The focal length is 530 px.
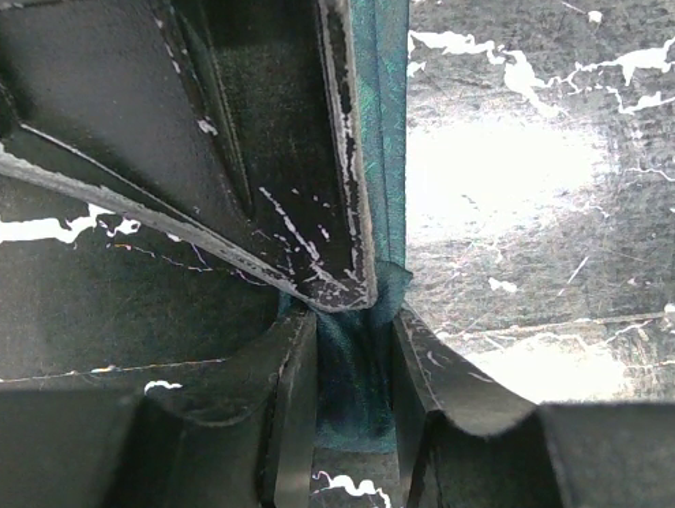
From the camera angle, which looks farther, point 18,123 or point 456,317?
point 456,317

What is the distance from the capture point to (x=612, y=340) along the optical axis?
161 mm

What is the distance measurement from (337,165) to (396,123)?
0.216 feet

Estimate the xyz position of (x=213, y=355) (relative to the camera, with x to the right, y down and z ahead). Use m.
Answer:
(-0.036, 0.030, 0.158)

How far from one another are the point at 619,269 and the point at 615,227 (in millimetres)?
13

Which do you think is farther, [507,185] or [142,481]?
[507,185]

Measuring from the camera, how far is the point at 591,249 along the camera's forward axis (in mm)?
159

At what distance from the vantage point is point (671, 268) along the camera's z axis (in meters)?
0.16

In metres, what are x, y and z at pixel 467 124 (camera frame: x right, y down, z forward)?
(0.039, -0.038, 0.156)

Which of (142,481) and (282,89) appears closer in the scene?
(142,481)

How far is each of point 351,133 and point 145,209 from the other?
40mm

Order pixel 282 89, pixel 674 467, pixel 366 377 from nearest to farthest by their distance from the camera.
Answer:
1. pixel 674 467
2. pixel 282 89
3. pixel 366 377

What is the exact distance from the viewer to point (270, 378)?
0.282ft

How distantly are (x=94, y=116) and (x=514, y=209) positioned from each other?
11.8 centimetres

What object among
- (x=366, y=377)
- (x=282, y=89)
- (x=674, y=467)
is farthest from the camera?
(x=366, y=377)

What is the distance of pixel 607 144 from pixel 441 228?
0.06 meters

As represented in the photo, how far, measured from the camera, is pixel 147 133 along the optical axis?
86 millimetres

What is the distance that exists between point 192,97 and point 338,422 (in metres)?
0.10

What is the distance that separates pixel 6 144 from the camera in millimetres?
83

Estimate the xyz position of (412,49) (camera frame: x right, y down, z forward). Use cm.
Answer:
(2.2, -6.0, 15.4)

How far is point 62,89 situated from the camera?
0.08 m

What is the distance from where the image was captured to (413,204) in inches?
6.18

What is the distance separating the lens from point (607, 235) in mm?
159
